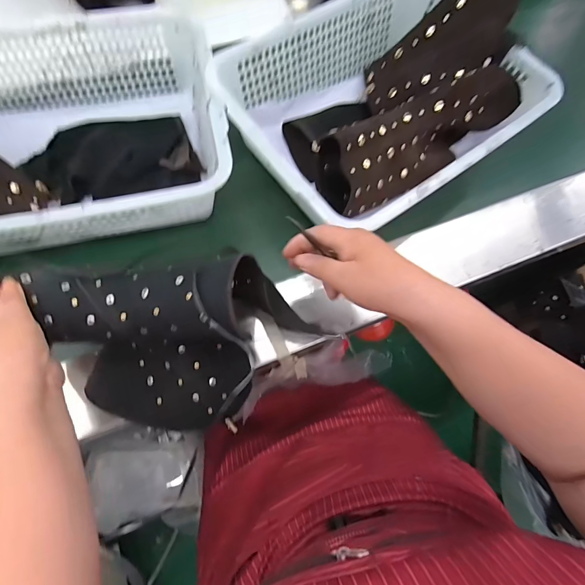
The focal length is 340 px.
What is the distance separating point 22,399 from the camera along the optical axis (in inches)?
10.26

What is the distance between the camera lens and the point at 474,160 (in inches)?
15.65

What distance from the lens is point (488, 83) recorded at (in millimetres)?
440

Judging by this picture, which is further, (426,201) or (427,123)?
(426,201)

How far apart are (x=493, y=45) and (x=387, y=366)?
19.87 inches

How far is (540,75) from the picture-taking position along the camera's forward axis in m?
0.452

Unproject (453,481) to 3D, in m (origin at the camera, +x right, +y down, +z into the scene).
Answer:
(0.184, 0.216, 0.392)

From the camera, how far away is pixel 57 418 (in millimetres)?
283

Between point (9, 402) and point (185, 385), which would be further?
point (185, 385)

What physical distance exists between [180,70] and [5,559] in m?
0.577

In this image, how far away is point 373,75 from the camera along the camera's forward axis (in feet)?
1.733

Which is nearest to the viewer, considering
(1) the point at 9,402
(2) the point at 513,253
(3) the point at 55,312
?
(1) the point at 9,402

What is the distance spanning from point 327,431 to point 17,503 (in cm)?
35.7

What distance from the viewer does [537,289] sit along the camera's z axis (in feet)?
1.920

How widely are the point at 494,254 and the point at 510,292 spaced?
206mm

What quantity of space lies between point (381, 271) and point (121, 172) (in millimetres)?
396

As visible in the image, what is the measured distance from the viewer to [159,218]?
0.437 meters

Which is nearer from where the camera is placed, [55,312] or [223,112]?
[55,312]

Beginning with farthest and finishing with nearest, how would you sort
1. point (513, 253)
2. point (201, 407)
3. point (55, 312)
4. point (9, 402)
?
point (513, 253) → point (201, 407) → point (55, 312) → point (9, 402)

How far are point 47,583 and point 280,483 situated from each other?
0.806 ft

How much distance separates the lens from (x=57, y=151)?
46.7 cm

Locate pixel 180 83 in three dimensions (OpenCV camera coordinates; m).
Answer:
(-0.170, -0.319, 0.523)

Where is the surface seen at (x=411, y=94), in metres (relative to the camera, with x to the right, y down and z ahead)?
(0.172, -0.287, 0.497)
